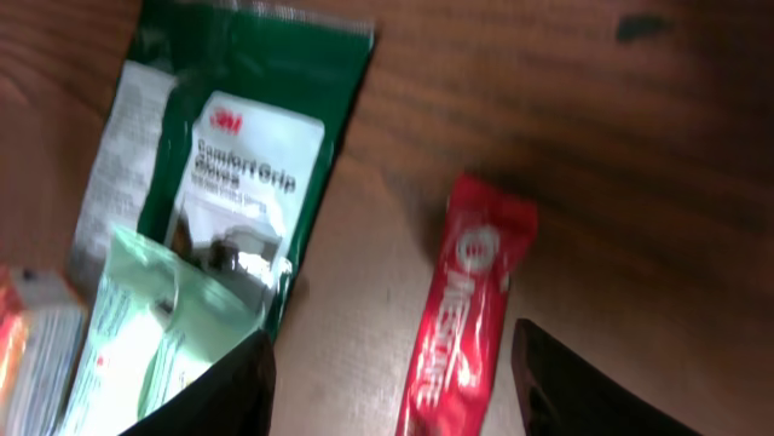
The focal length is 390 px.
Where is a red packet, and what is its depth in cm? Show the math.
Location: (490, 229)
Edge pixels: (425, 304), (502, 322)
Span in pixels = sqrt((502 - 425)^2 + (322 - 304)^2) = 79 px
Real span ≈ 2.6 cm
Distance from the camera = focal length * real span / span in pixels = 390 * 2.6 / 79 = 12.8 cm
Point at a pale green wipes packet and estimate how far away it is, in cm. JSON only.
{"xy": [171, 320], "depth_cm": 14.4}
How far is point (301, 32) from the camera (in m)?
0.166
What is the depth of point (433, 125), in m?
0.148
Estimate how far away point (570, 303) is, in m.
0.130
